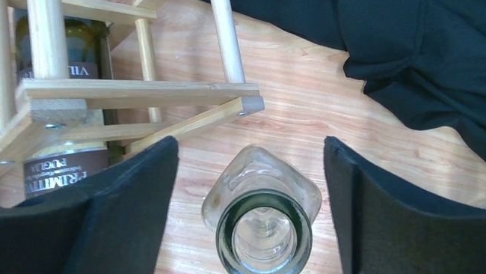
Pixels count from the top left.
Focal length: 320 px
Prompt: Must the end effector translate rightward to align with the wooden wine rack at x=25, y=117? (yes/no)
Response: No.

